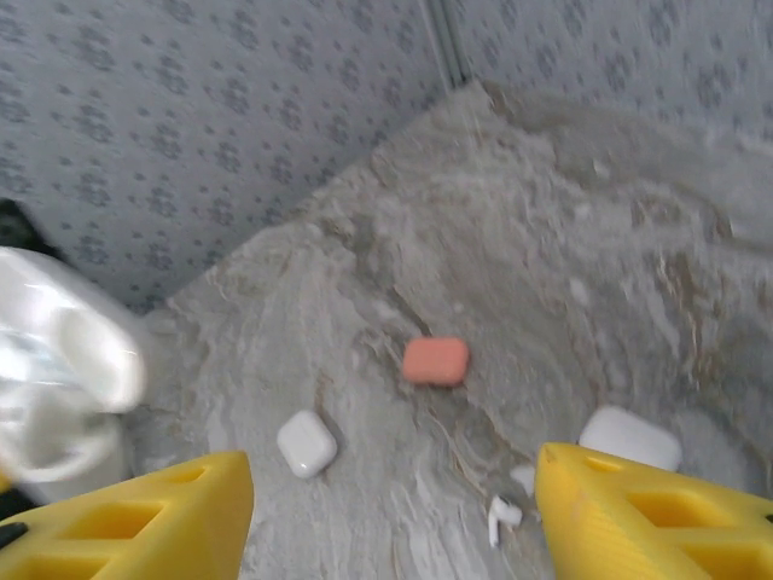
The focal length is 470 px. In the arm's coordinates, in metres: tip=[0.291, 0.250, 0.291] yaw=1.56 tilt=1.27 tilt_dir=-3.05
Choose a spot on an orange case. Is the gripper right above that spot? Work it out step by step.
Orange case: pixel (436, 360)
Spot straight below the gripper: below the picture
Gap right in the picture ≈ -0.040 m
Gap up in the picture ≈ 0.217 m
Picture right, in the arm's axes = (cos(yaw), sin(yaw)) = (cos(1.56), sin(1.56)) = (0.011, 1.000)
Picture up, in the arm's axes = (-sin(yaw), cos(yaw)) = (-1.000, 0.011)
Move = gap right · picture right + gap up · picture up = -0.040 · (0.011, 1.000) + 0.217 · (-1.000, 0.011) = (-0.217, -0.038) m
New position = tip + move = (0.291, 0.250) + (-0.217, -0.038) = (0.074, 0.212) m
Distance to move = √((-0.217)² + (-0.038)²) = 0.220 m
Lined up (within 0.02 m)? 0.220 ≥ 0.02, so no
